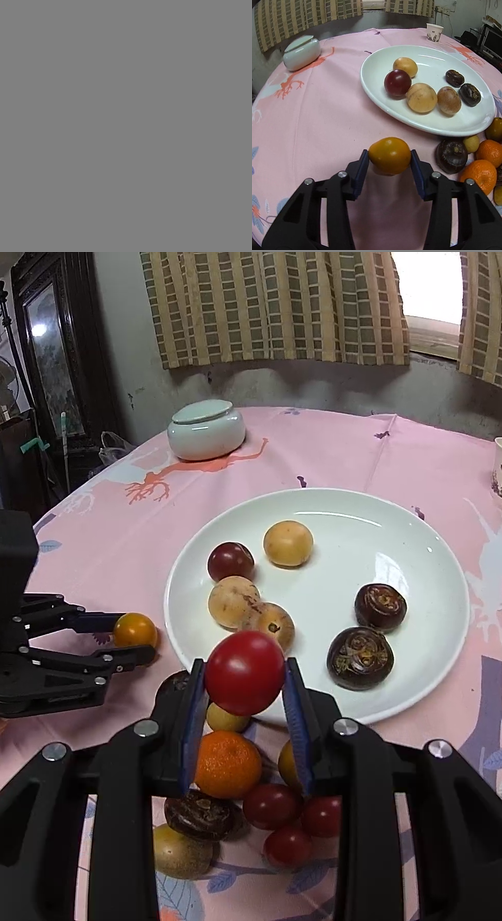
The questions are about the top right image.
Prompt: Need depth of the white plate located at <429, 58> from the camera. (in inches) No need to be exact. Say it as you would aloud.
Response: ten inches

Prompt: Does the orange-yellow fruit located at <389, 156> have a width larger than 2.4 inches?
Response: no

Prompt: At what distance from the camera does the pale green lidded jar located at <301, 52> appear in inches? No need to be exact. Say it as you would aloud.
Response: nine inches

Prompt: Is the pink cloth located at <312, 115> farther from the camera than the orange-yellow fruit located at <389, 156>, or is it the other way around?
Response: the pink cloth

